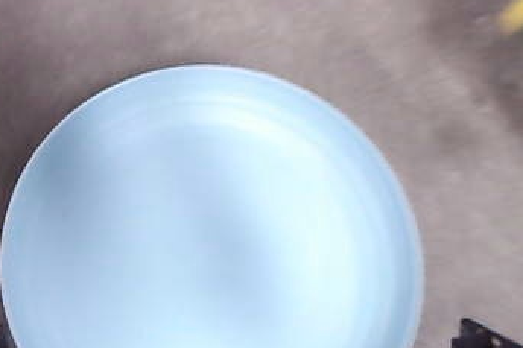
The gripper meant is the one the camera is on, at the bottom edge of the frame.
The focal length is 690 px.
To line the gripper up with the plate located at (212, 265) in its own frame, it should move 1.0 cm left and 7.8 cm down.
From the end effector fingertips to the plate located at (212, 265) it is 21.5 cm.
